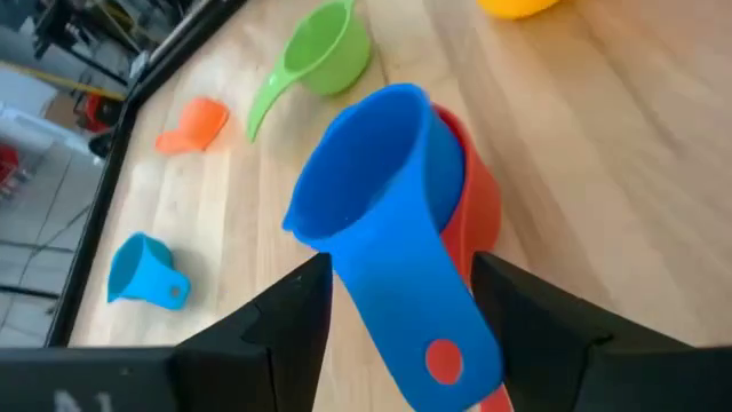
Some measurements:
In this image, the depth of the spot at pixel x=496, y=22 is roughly 0.24 meters.
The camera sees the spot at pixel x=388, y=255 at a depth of 0.11 meters.
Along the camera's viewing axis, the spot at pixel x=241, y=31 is 0.52 meters out.
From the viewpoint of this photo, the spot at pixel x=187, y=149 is 0.46 meters away.
